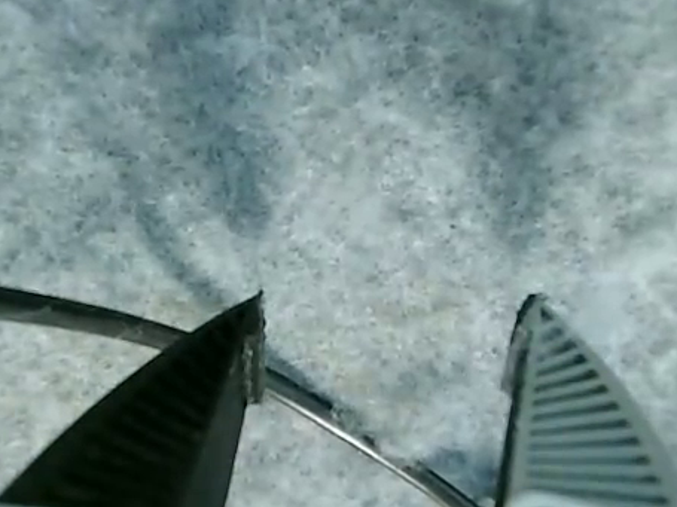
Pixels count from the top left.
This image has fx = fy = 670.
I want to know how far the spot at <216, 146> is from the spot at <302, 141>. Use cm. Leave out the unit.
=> 1.8
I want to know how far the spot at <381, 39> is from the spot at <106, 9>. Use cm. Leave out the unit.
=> 5.3
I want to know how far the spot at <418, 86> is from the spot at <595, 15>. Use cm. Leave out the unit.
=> 3.6
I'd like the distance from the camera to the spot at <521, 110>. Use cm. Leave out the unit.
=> 13.8
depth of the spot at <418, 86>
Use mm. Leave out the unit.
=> 135
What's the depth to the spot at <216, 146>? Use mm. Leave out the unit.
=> 135
